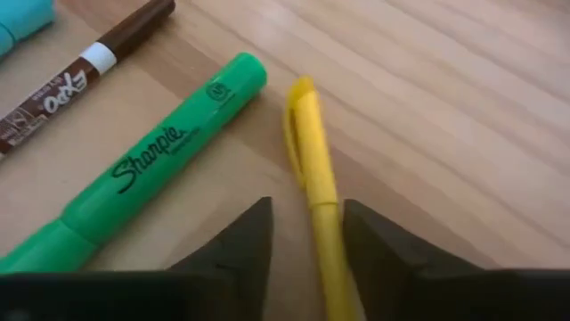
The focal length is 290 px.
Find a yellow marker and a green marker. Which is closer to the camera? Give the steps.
Yellow marker: pixel (305, 139), depth ≈ 11.0 cm
Green marker: pixel (58, 249), depth ≈ 8.2 cm
Comparison: 8.2 < 11.0
Answer: green marker
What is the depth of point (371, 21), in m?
0.16
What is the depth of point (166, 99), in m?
0.12
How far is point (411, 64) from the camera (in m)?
0.15
